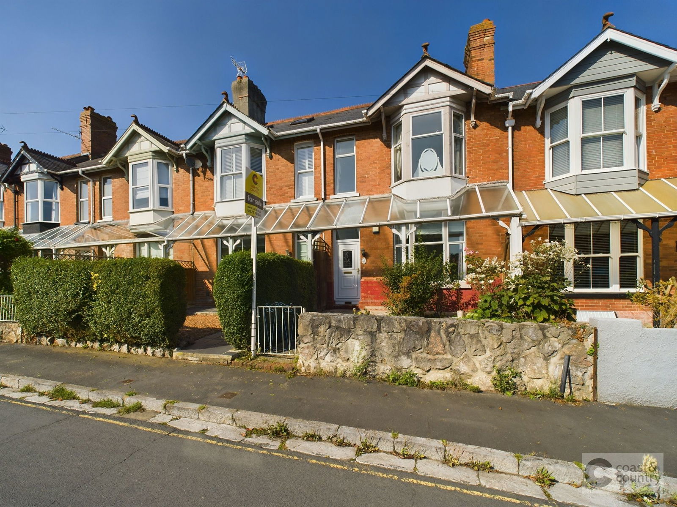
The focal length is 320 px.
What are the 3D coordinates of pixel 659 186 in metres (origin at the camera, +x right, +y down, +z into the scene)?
(8.64, -1.82, 8.70)

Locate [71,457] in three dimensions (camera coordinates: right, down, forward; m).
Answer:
(-2.98, 2.28, 3.60)

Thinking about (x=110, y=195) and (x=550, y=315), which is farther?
(x=110, y=195)

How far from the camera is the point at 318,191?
12.3 metres

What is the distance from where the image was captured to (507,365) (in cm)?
503

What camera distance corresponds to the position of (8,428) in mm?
4262

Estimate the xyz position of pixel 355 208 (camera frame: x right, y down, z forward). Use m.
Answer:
(0.57, -1.51, 10.81)

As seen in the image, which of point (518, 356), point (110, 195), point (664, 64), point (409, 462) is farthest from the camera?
point (110, 195)

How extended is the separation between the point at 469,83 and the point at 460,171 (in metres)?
2.64

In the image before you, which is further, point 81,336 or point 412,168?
point 412,168

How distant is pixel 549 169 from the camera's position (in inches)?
392

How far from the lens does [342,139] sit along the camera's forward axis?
12.3 m

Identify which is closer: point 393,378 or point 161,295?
point 393,378

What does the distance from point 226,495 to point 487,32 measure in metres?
14.4

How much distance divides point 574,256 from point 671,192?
446 cm

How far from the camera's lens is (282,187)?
1280cm

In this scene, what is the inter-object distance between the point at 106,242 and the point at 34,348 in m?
5.92

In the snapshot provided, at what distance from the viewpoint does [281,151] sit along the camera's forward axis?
510 inches

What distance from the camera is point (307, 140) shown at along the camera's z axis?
12.6m

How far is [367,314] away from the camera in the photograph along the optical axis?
19.8 ft

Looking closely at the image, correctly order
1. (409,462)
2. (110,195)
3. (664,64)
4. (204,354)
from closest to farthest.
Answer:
(409,462), (204,354), (664,64), (110,195)

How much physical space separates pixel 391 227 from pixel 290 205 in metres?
4.61

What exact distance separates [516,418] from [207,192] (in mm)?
13368
